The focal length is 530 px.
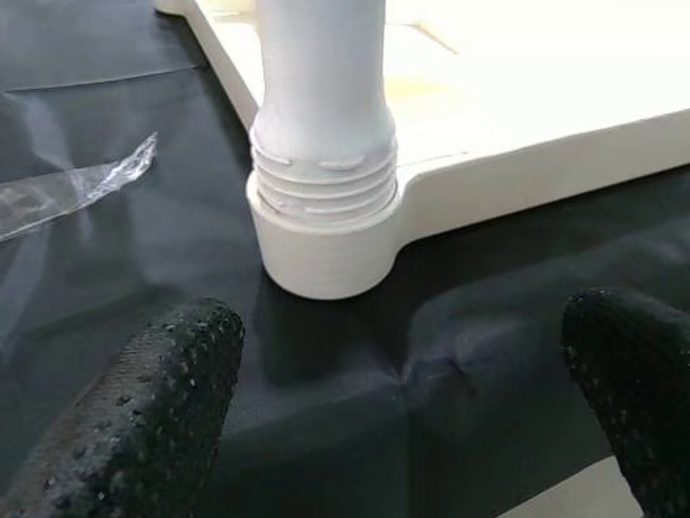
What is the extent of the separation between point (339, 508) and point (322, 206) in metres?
0.095

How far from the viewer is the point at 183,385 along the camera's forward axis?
0.239ft

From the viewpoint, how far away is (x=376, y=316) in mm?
184

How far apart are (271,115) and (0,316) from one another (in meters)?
0.125

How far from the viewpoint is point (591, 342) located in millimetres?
89

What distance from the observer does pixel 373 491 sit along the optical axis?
0.166 meters

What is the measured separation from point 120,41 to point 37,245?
0.210 metres

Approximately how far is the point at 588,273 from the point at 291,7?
0.143m

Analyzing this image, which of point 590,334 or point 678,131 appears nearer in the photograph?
point 590,334

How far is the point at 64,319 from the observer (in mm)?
189

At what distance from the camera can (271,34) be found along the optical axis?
0.448 ft

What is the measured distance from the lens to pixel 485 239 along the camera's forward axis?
0.211m

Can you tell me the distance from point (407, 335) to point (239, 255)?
7.4cm

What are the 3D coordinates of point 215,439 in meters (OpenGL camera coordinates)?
(-0.020, -0.028, -0.083)

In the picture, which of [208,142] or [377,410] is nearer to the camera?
[377,410]

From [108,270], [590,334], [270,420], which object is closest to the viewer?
[590,334]

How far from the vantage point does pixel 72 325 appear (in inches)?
7.33

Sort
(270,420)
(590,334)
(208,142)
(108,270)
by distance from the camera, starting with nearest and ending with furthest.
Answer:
(590,334), (270,420), (108,270), (208,142)

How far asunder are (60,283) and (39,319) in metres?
0.017

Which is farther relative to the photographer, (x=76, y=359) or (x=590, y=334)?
(x=76, y=359)

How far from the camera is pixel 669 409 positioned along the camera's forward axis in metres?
0.069

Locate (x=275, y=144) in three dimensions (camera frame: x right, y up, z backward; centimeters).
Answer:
(-2.0, 3.3, -15.4)

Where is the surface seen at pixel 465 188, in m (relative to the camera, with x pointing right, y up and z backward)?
(0.046, 0.026, -0.199)
